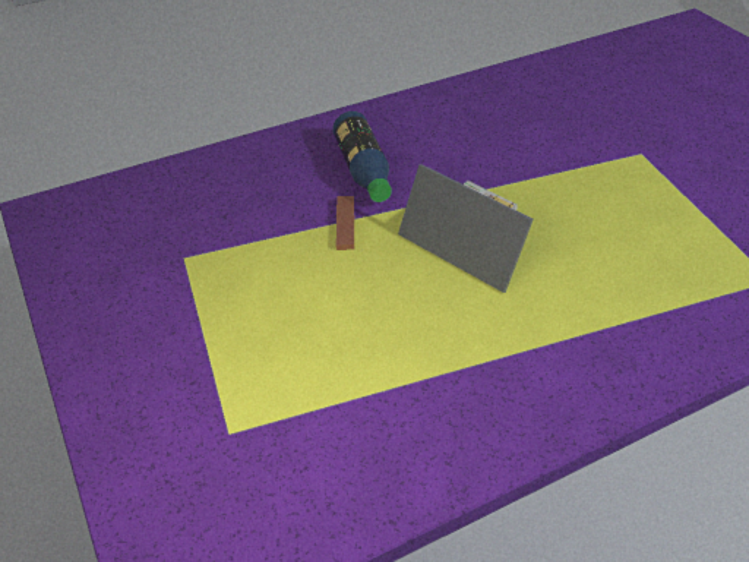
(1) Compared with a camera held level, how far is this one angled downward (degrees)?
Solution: 43
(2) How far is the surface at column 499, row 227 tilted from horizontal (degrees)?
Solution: 65
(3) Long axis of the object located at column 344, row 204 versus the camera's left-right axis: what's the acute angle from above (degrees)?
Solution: 89
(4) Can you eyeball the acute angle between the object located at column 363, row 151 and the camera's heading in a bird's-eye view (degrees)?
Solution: 15
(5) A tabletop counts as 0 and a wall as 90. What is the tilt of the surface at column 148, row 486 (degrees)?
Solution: 0
